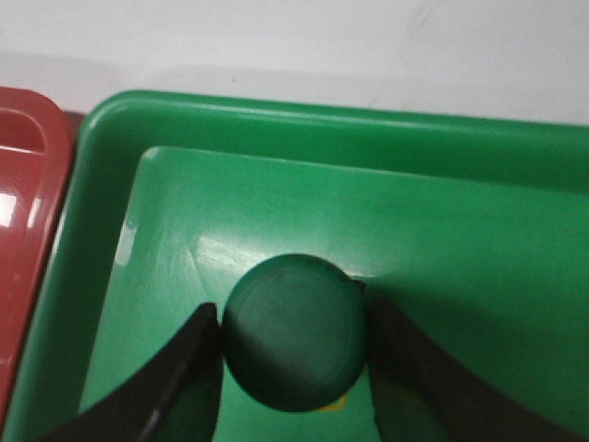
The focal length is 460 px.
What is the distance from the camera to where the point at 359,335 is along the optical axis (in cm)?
10.4

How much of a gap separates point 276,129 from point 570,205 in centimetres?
11.8

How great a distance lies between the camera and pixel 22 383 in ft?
0.60

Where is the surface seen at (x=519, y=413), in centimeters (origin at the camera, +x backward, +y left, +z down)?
(-6.8, -3.3, 2.8)

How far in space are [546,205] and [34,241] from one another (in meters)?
0.21

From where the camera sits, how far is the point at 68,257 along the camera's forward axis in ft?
0.65

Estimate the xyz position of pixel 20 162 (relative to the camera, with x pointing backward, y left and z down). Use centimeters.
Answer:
(-22.8, 13.5, -2.9)

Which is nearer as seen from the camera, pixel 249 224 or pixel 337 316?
pixel 337 316

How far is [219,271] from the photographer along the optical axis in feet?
0.67

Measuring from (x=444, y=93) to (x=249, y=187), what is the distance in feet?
0.30

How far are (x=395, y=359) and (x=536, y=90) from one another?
0.14 metres

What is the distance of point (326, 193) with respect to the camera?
0.20 metres

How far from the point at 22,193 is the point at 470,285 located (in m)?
0.21

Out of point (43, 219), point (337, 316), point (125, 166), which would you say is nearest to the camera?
point (337, 316)

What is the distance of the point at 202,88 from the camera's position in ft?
0.71

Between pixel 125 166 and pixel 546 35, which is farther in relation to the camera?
pixel 125 166

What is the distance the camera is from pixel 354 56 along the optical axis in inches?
7.89

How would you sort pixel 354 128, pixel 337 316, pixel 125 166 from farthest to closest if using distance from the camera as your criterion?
pixel 125 166
pixel 354 128
pixel 337 316

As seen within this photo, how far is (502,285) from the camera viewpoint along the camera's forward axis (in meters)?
0.18

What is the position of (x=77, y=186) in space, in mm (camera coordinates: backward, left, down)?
(-196, 92, -15)

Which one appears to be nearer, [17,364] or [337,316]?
[337,316]

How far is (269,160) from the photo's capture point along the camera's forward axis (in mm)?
207

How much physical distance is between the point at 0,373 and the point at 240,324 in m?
0.14
